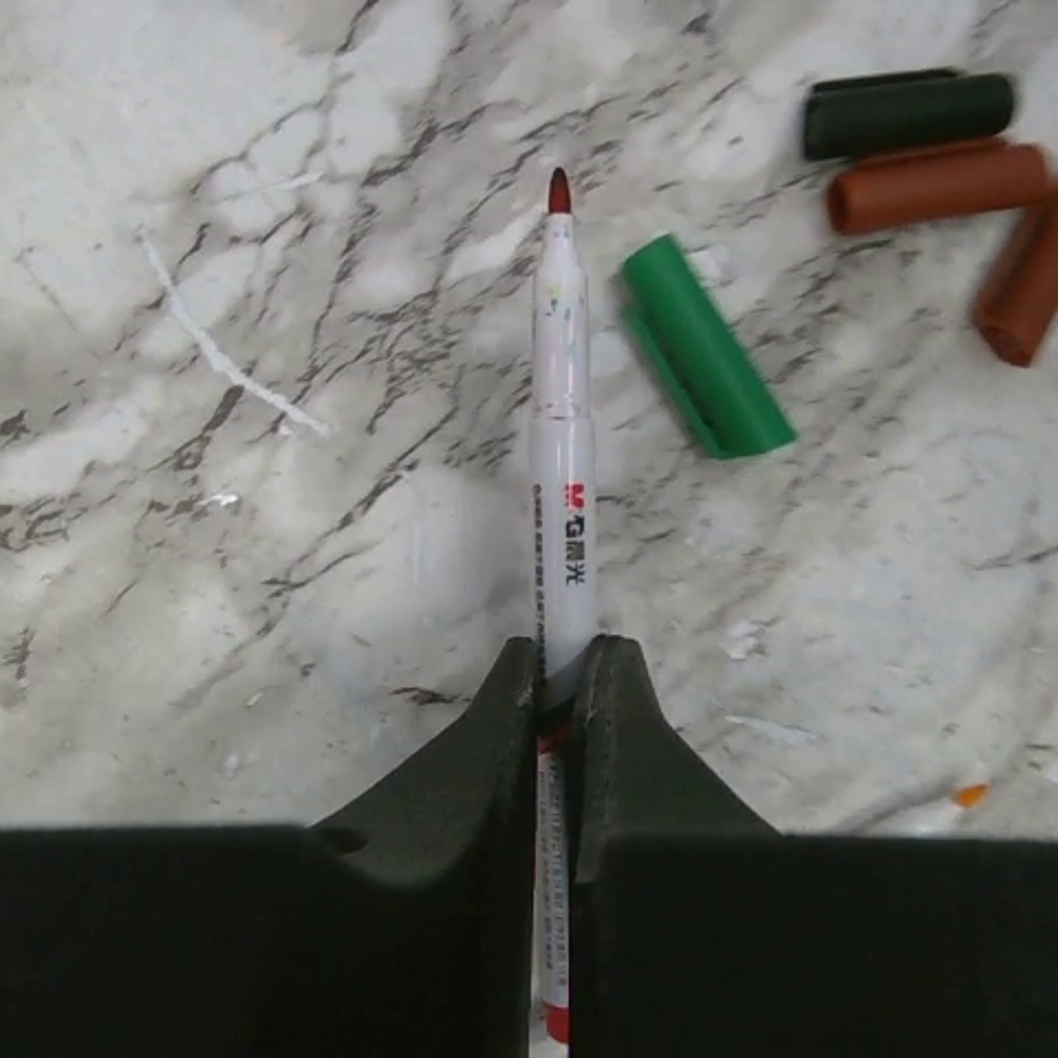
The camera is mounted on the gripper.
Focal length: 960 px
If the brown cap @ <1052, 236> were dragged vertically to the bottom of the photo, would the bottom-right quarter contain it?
yes

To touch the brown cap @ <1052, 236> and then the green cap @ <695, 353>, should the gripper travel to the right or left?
left

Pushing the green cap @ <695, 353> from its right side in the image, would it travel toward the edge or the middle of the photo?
the middle

